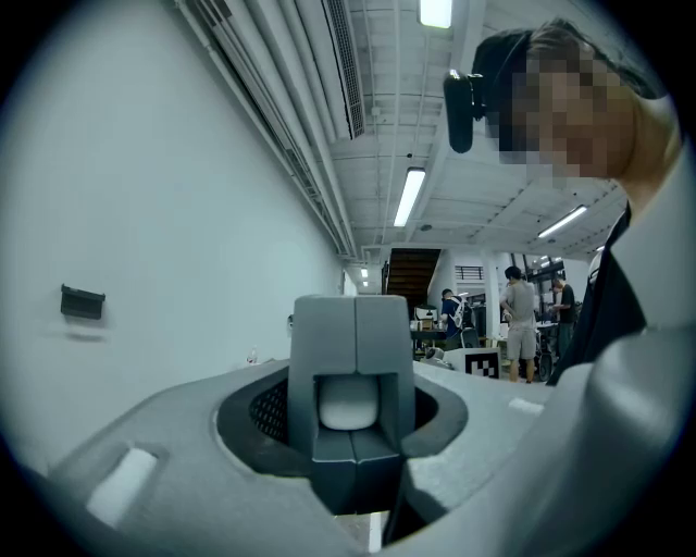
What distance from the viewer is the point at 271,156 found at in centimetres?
132.5

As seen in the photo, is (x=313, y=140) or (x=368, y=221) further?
(x=368, y=221)

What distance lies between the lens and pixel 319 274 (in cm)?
277.6

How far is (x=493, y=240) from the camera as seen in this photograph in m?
3.00

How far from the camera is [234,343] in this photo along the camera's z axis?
0.99 meters

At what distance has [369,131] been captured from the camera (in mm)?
1371

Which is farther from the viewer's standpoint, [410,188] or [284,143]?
[410,188]

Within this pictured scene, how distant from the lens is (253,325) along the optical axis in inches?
47.99

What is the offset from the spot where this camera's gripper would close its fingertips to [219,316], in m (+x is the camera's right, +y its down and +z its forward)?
(-0.788, 0.209, 0.781)

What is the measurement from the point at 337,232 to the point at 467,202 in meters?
2.35

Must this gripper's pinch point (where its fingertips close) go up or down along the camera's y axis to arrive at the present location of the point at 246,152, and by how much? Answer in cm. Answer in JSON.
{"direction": "up", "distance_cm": 101.9}

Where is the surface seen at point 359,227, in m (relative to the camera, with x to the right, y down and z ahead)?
(0.370, -0.986, 3.352)

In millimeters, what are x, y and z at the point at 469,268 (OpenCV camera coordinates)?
(3217, -171, 3541)

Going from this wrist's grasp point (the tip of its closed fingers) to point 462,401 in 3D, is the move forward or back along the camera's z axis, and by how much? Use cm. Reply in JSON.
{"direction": "back", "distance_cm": 6.0}

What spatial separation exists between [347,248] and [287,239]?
197.5cm

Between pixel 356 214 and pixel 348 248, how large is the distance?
88.1 cm

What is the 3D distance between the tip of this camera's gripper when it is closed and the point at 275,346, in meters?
1.68

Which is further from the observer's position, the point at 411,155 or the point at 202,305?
the point at 411,155

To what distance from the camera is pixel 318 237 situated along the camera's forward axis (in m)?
2.71

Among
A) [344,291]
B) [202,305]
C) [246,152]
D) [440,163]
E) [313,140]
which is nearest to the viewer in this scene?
[202,305]

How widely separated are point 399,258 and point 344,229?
170.8cm

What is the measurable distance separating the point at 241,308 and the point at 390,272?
3602 millimetres

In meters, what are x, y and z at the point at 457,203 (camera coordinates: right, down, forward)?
(1.911, -1.176, 2.269)

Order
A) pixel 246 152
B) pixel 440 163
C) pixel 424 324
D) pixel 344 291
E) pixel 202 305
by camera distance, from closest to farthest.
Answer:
pixel 202 305 → pixel 246 152 → pixel 440 163 → pixel 424 324 → pixel 344 291

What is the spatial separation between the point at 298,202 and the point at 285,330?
1561 millimetres

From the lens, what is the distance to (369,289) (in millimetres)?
4896

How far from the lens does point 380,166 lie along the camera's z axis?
5.975ft
